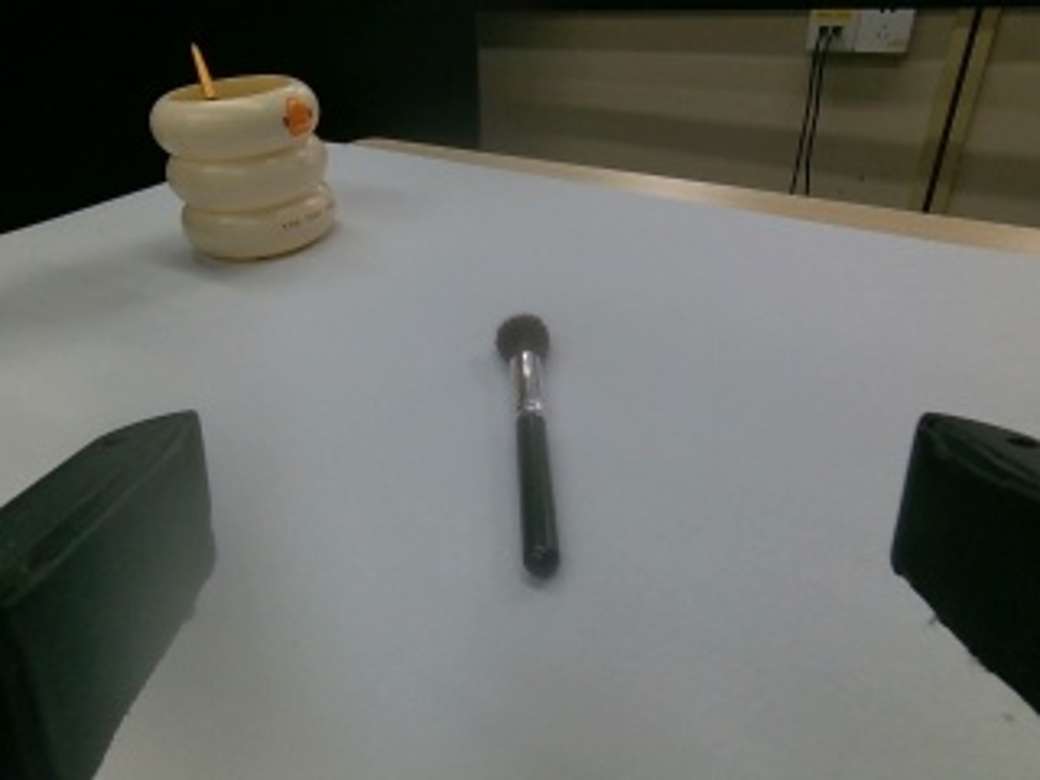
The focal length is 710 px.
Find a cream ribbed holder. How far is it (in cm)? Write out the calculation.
Position in the image: (245, 164)
Edges: (171, 183), (324, 152)
Size in pixels = √((324 - 171)² + (183 - 152)²) = 156 px
Physical size ≈ 9.6 cm
Depth = focal length × physical size / size in pixels = 710 × 9.6 / 156 = 43.7 cm
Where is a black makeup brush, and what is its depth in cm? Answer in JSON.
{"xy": [524, 336], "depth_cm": 32.0}
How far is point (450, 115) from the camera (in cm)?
142.3
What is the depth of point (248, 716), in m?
0.189
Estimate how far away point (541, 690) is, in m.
0.188
